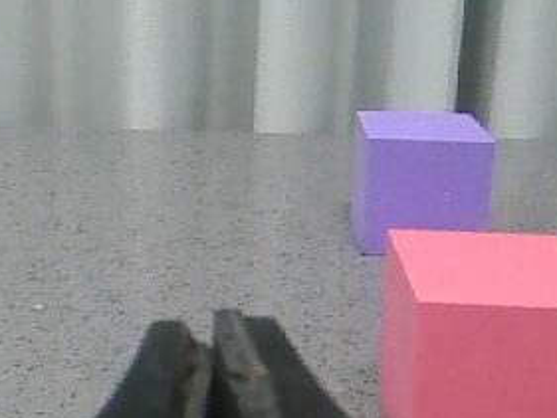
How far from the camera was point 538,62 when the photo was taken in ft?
2.370

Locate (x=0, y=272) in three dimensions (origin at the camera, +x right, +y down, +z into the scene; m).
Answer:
(-0.128, 0.029, 0.444)

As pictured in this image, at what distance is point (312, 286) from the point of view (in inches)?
17.57

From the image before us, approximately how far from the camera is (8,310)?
40.8cm

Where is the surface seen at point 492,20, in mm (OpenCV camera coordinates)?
(156, -138, 720)

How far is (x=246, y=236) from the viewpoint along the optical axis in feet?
1.655

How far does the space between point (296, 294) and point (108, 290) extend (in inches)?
3.31

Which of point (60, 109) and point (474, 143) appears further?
point (60, 109)

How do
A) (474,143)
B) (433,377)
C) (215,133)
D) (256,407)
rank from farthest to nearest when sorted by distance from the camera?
(215,133), (474,143), (433,377), (256,407)

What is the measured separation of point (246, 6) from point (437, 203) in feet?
0.975

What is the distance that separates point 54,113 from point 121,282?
1.105 ft

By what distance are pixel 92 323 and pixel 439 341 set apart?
0.163m

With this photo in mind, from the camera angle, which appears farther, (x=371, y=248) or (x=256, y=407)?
(x=371, y=248)

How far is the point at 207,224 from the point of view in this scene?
51.8cm

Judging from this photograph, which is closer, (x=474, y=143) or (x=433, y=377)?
(x=433, y=377)

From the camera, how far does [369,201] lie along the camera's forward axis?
1.577ft

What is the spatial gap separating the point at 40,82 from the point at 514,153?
352mm

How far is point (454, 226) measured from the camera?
48.6 cm

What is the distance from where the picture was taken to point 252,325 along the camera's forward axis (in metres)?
0.118

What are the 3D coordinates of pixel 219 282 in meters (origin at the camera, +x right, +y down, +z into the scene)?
(-0.027, 0.034, 0.446)

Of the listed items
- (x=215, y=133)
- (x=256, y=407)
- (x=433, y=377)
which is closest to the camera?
(x=256, y=407)

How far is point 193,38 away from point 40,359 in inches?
15.69

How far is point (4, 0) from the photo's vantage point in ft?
2.286
